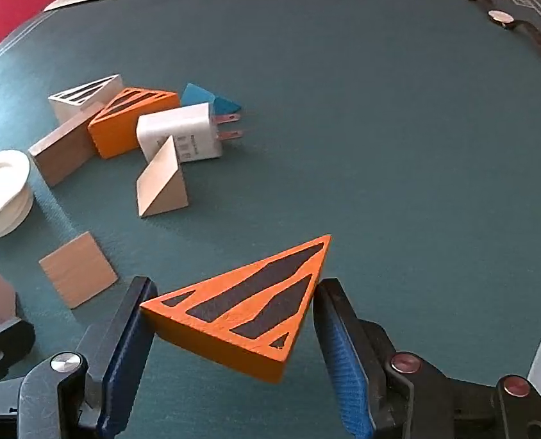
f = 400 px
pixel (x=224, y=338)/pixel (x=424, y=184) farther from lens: Pixel (x=424, y=184)
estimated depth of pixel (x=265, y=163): 226 millimetres
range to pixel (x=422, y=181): 208 millimetres
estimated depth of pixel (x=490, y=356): 142 millimetres
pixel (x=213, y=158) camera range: 232 millimetres
